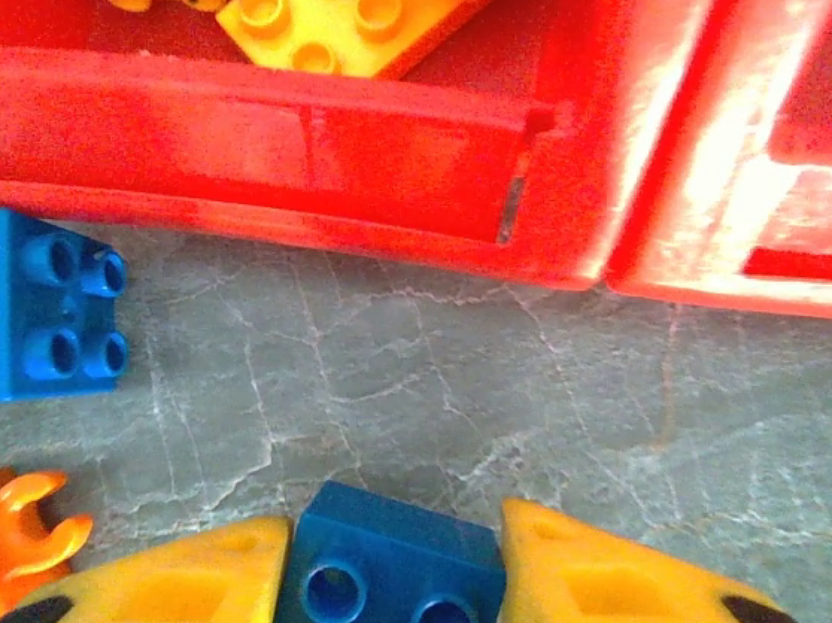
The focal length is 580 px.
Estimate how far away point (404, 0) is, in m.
0.110
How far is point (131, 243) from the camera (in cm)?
12.6
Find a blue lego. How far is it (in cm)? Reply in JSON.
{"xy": [14, 294], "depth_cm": 9.4}
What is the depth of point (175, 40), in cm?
12.6
